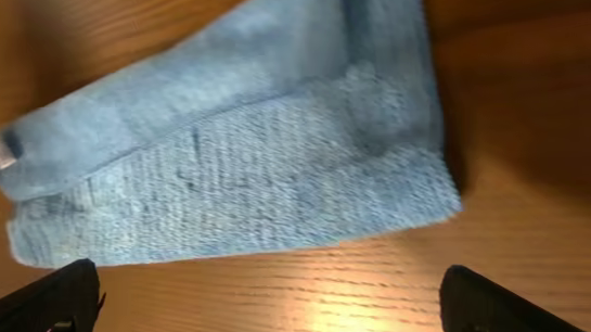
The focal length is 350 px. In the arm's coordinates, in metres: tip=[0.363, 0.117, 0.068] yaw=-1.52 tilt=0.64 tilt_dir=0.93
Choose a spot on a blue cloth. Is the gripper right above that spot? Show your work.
Blue cloth: at (252, 145)
Spot straight below the gripper: (345, 237)
Offset right in the picture ≈ -0.052 m
Offset up in the picture ≈ 0.040 m
Picture right, in the arm's axes = (cos(yaw), sin(yaw)) = (cos(-1.52), sin(-1.52)) = (0.051, -0.999)
Picture up, in the arm's axes = (-sin(yaw), cos(yaw)) = (0.999, 0.051)
Move = offset right * picture right + offset up * picture up = -0.052 * (0.051, -0.999) + 0.040 * (0.999, 0.051) = (0.037, 0.054) m
New position = tip + move = (0.363, 0.117) + (0.037, 0.054) = (0.400, 0.171) m
Length of the move = sqrt(0.037^2 + 0.054^2) = 0.065 m
Lined up (within 0.02 m)? 0.065 >= 0.02, so no
